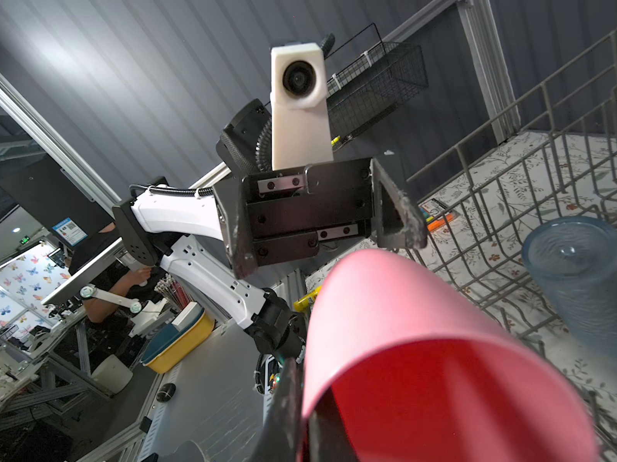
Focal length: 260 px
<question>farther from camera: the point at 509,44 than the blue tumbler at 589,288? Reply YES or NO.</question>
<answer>YES</answer>
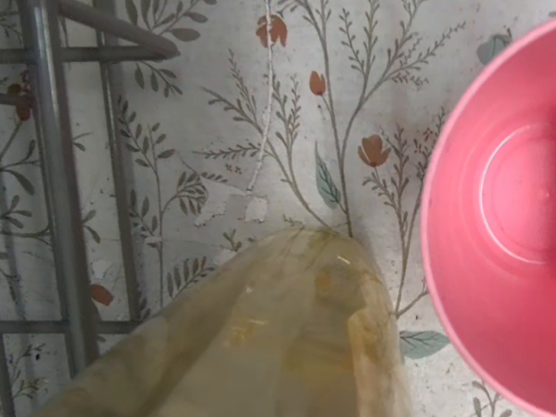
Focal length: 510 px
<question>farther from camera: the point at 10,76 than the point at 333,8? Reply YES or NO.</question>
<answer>YES</answer>
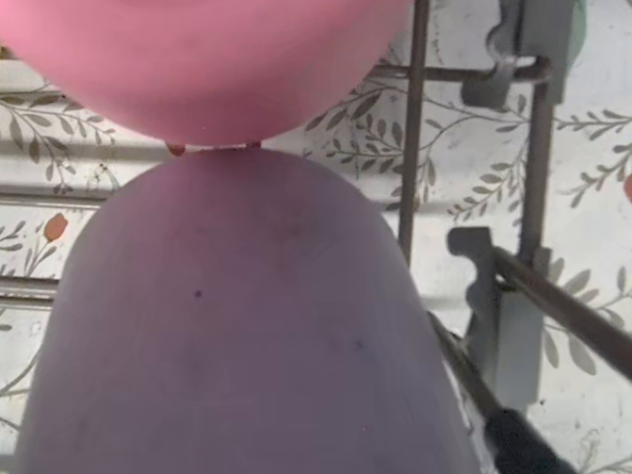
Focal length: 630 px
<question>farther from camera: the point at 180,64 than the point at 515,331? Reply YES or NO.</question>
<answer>NO</answer>
